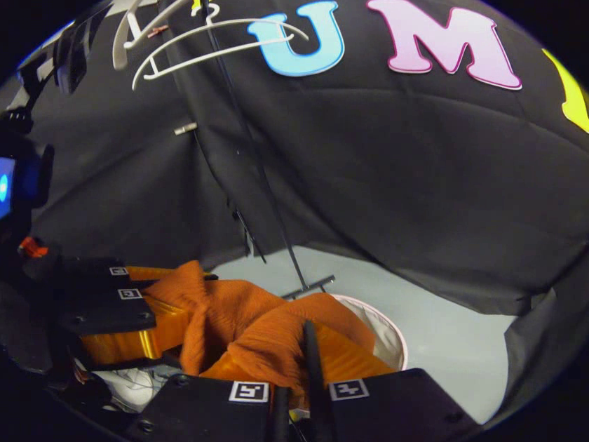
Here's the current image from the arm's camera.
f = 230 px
| relative depth the point at (109, 174) wrt the point at (411, 201) | 10.2 centimeters |
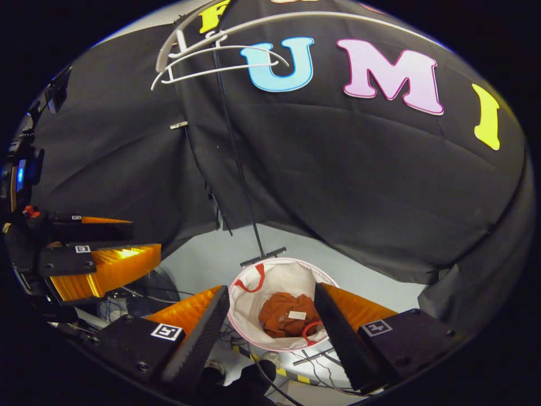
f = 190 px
| relative depth the point at (308, 239) wrt the point at (275, 91) | 53.7 centimeters |
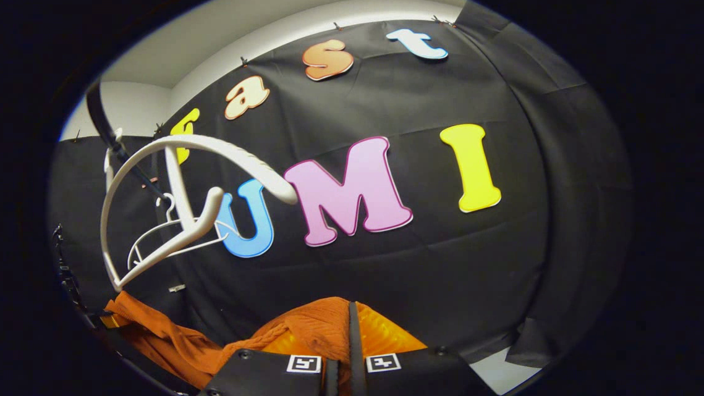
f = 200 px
| relative depth the point at (219, 257) wrt the point at (423, 298) | 12.3 centimeters |
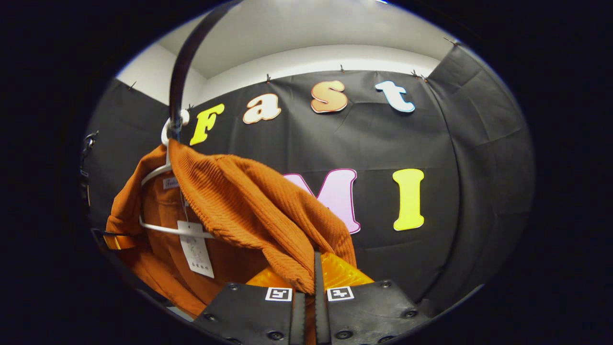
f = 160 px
| relative depth the point at (196, 136) wrt the point at (323, 158) | 14.5 centimeters |
